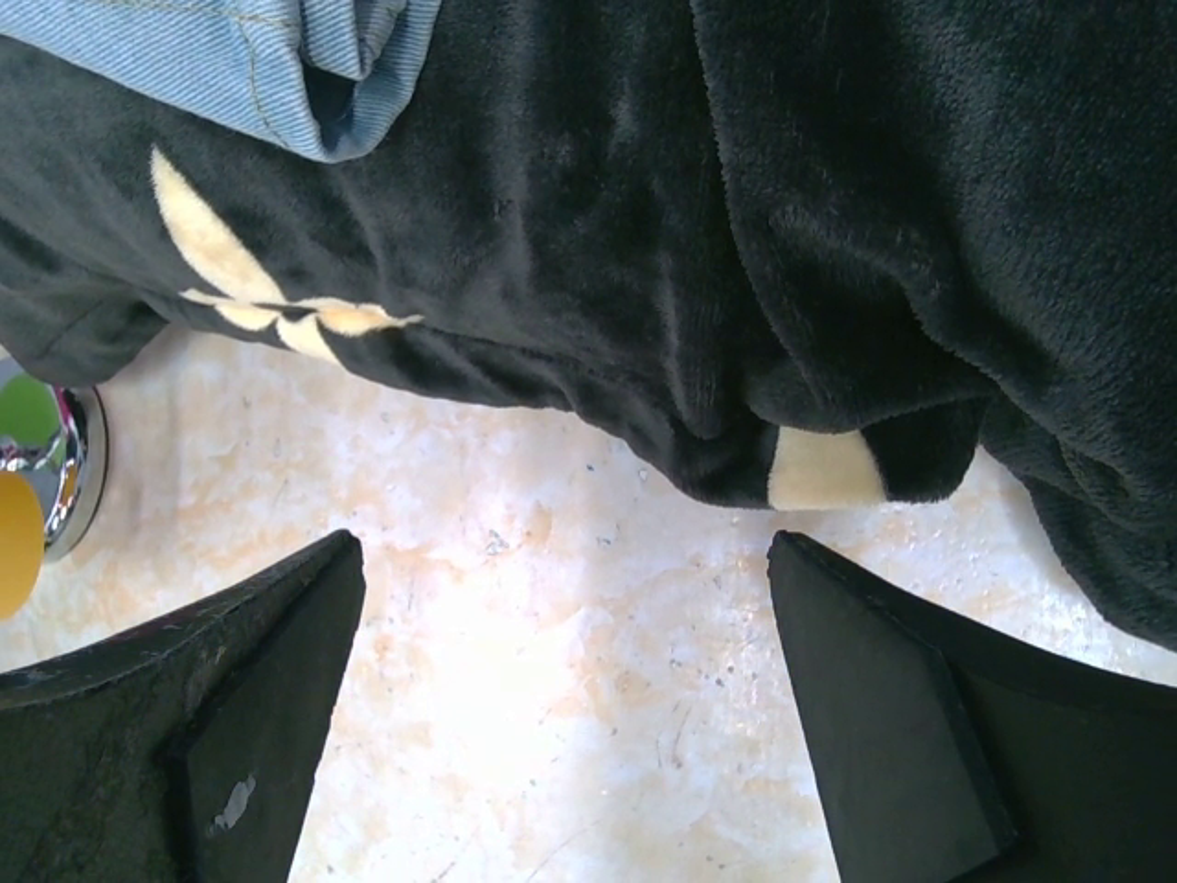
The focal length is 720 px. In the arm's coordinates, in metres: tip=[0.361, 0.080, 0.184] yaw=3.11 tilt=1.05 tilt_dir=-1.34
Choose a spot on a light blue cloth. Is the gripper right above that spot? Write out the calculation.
Light blue cloth: at (313, 78)
Going straight down, the gripper lands at: (741, 540)
Gap right in the picture: about -0.049 m
Gap up in the picture: about 0.099 m
Picture right, in the arm's axes = (cos(yaw), sin(yaw)) = (cos(3.11), sin(3.11)) = (-1.000, 0.032)
Picture up, in the arm's axes = (-sin(yaw), cos(yaw)) = (-0.032, -1.000)
Move = gap right * picture right + gap up * picture up = -0.049 * (-1.000, 0.032) + 0.099 * (-0.032, -1.000) = (0.046, -0.101) m
Target = tip + move = (0.361, 0.080) + (0.046, -0.101) = (0.407, -0.021) m
Length of the move = sqrt(0.046^2 + (-0.101)^2) = 0.111 m
Lined up (within 0.02 m)? 0.111 >= 0.02, so no
